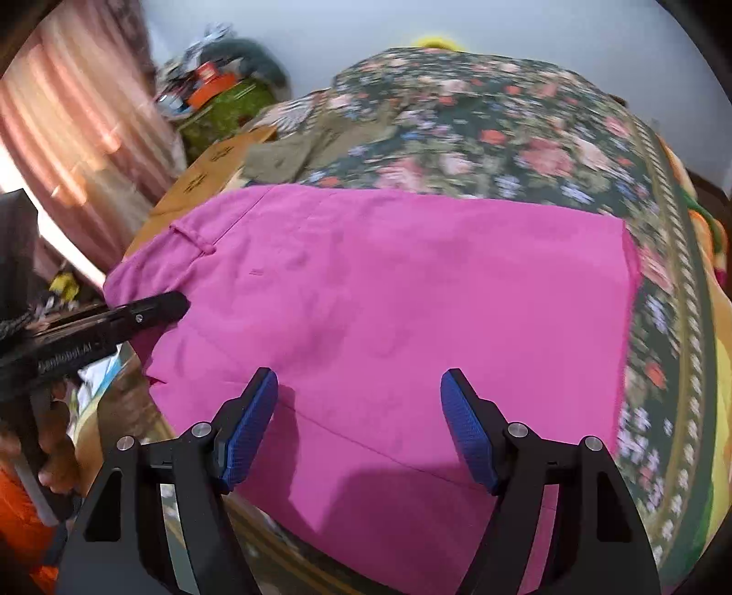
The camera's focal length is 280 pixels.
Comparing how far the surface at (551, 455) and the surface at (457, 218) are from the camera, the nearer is the surface at (551, 455).
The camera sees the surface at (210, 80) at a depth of 958 millimeters.
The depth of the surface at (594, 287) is 123 millimeters.
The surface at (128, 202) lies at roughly 1102 millimeters from the camera.
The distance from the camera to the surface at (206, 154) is 757 millimeters.
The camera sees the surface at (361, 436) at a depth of 111 millimeters.
